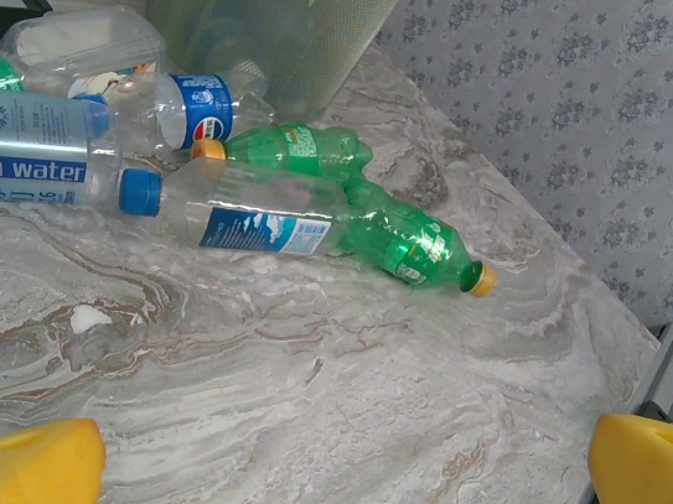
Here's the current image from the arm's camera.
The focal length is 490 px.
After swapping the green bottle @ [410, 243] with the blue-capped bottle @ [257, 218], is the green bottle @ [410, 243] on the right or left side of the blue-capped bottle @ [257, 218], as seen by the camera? Left.
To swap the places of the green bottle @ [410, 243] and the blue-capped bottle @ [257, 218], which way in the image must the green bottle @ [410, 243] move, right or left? Left.
